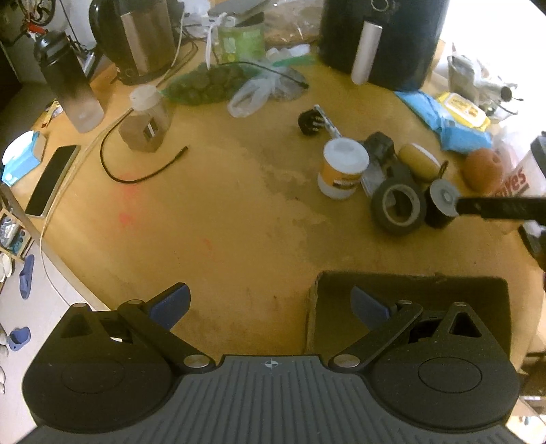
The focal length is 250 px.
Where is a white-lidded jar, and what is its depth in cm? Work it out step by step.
Position in the image: (345, 162)
Opposite edges: (322, 164), (362, 173)
Size in pixels = sqrt((362 - 322)^2 + (173 - 164)^2) = 41 px
Real size ≈ 4.6 cm
Depth = focal length * real size / size in pixels = 250 * 4.6 / 41 = 28.0 cm
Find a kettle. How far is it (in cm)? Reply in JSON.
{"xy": [131, 31], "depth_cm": 34.4}
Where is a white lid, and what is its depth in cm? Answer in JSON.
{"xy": [145, 97], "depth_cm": 30.6}
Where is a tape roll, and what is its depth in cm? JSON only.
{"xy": [382, 198], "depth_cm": 28.3}
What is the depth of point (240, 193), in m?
0.320
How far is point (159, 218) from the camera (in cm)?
30.5
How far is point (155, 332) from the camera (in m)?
0.073
